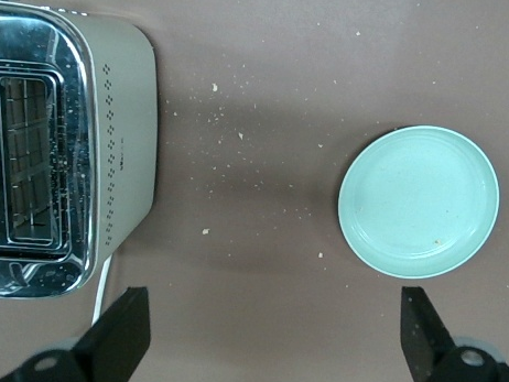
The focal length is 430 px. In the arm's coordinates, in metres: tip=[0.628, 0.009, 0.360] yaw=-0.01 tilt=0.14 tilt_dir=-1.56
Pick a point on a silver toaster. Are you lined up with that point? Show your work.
Silver toaster: at (114, 142)
Spot straight below the gripper: (293, 118)
Error right in the picture: about -0.157 m
Error up in the picture: about 0.009 m, after correcting for the viewing angle (in raw pixels, the point is below the landing spot)
Picture right, in the arm's axes = (cos(yaw), sin(yaw)) = (cos(-0.01), sin(-0.01)) = (1.000, -0.010)
Picture up, in the arm's axes = (-sin(yaw), cos(yaw)) = (0.010, 1.000)
Move = error right * picture right + error up * picture up = -0.157 * (1.000, -0.010) + 0.009 * (0.010, 1.000) = (-0.157, 0.011) m
Target = tip + move = (0.628, 0.009) + (-0.157, 0.011) = (0.471, 0.020) m
Distance to move = sqrt((-0.157)^2 + 0.011^2) = 0.157 m
Lined up (within 0.02 m)? 0.157 >= 0.02, so no
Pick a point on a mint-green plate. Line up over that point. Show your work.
Mint-green plate: at (420, 202)
Spot straight below the gripper: (293, 118)
Error right in the picture: about 0.157 m
Error up in the picture: about -0.109 m
Picture right, in the arm's axes = (cos(yaw), sin(yaw)) = (cos(-0.01), sin(-0.01)) = (1.000, -0.010)
Picture up, in the arm's axes = (-sin(yaw), cos(yaw)) = (0.010, 1.000)
Move = error right * picture right + error up * picture up = 0.157 * (1.000, -0.010) + (-0.109) * (0.010, 1.000) = (0.156, -0.111) m
Target = tip + move = (0.628, 0.009) + (0.156, -0.111) = (0.784, -0.102) m
Distance to move = sqrt(0.156^2 + (-0.111)^2) = 0.191 m
Lined up to begin with (within 0.02 m)? 0.191 >= 0.02, so no
